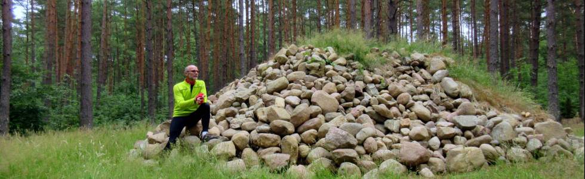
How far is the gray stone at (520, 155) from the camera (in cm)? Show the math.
Endpoints: (505, 154), (531, 154)
Actual size ≈ 36.8 cm
Apparent size = 531 - 505 = 26 px
Focal length ≈ 330 px
Depth = focal length · actual size / apparent size = 330 · 36.8 / 26 = 467.1 cm
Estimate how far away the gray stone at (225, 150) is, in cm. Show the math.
Endpoints: (210, 150), (236, 150)
Actual size ≈ 39.0 cm
Apparent size = 236 - 210 = 26 px
Depth = focal length · actual size / apparent size = 330 · 39.0 / 26 = 495.0 cm
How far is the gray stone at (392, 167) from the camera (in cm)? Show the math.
Endpoints: (377, 168), (407, 169)
Actual size ≈ 39.5 cm
Apparent size = √((407 - 377)² + (169 - 168)²) = 30 px
Depth = focal length · actual size / apparent size = 330 · 39.5 / 30 = 434.5 cm
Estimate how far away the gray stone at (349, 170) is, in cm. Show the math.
Endpoints: (337, 170), (361, 172)
Actual size ≈ 31.7 cm
Apparent size = √((361 - 337)² + (172 - 170)²) = 24 px
Depth = focal length · actual size / apparent size = 330 · 31.7 / 24 = 435.9 cm
